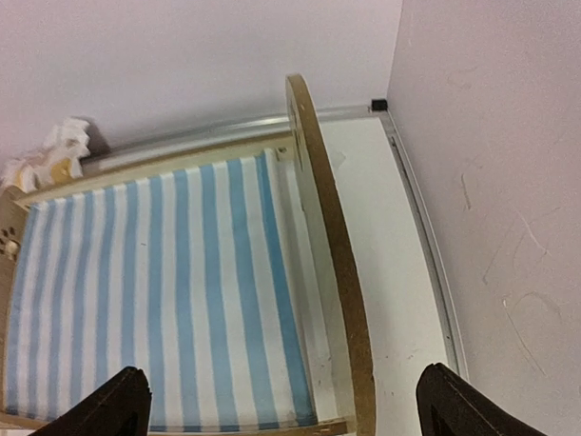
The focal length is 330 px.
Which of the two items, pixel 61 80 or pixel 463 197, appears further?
pixel 61 80

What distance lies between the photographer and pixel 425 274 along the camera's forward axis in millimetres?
432

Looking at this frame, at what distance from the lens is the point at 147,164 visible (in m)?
0.429

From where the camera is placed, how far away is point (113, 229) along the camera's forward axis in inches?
16.33

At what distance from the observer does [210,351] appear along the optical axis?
322 mm

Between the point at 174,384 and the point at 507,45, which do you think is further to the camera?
the point at 174,384

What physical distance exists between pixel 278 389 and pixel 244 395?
3.5 cm

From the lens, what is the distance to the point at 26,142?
57.4 centimetres

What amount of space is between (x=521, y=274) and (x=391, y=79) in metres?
0.432

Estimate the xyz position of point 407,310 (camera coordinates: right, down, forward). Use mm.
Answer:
(158, 125, 411)

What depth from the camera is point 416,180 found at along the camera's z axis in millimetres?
514

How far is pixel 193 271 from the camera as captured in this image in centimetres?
37.2

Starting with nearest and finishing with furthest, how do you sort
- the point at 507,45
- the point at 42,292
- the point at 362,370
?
the point at 362,370
the point at 507,45
the point at 42,292

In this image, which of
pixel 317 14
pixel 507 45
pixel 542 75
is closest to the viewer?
pixel 542 75

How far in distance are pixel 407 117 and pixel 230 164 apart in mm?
310

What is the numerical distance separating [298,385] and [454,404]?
0.811ft

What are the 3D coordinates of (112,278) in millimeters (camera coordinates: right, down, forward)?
(-232, 78, 379)

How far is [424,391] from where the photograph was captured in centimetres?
9.4

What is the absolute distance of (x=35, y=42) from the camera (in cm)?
38.9

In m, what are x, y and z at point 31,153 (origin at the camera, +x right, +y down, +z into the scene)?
(-0.622, -0.157, 0.607)

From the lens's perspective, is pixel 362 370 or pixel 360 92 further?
pixel 360 92

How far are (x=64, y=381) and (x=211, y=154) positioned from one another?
36.0 cm

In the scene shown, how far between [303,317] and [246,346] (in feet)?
0.388
